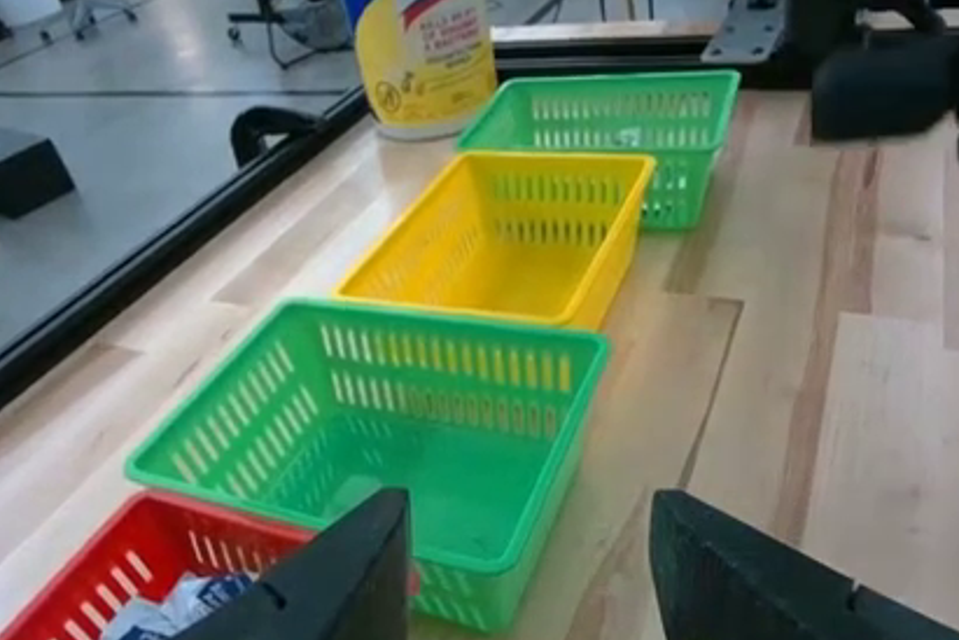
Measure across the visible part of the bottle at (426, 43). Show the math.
Actual span ≈ 9.9 cm
Edges: (359, 53), (488, 34)
Apparent span = √((488 − 359)² + (53 − 34)²) = 130 px
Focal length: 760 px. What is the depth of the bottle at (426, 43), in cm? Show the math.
Depth = focal length × actual span ÷ apparent span = 760 × 9.9 ÷ 130 = 57.9 cm
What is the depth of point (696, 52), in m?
0.635
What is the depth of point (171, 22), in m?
4.795
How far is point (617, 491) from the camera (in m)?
0.298
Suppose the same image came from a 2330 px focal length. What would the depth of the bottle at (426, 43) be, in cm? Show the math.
Depth = focal length × actual span ÷ apparent span = 2330 × 9.9 ÷ 130 = 177.4 cm
